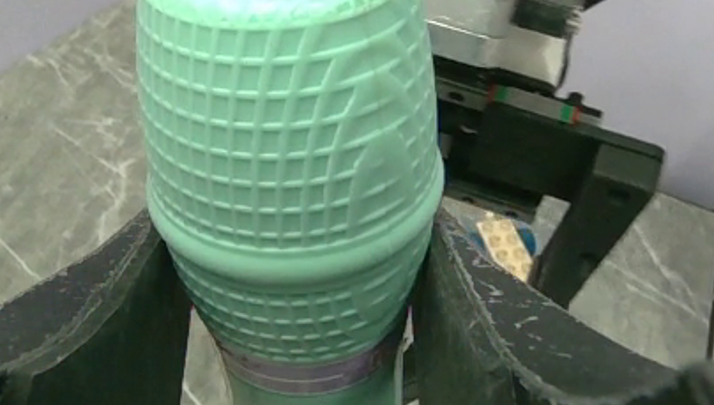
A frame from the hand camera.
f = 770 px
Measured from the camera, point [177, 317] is 0.121 meters away.
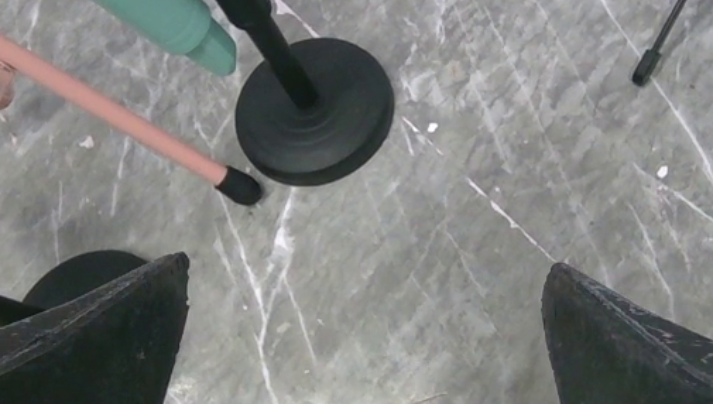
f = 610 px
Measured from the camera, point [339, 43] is 0.427 meters away.
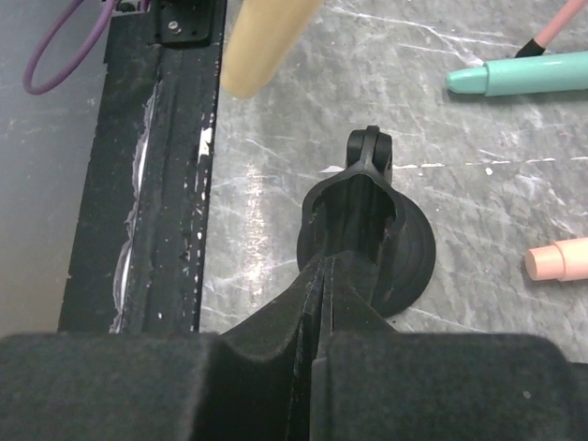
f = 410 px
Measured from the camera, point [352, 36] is 0.422 meters away.
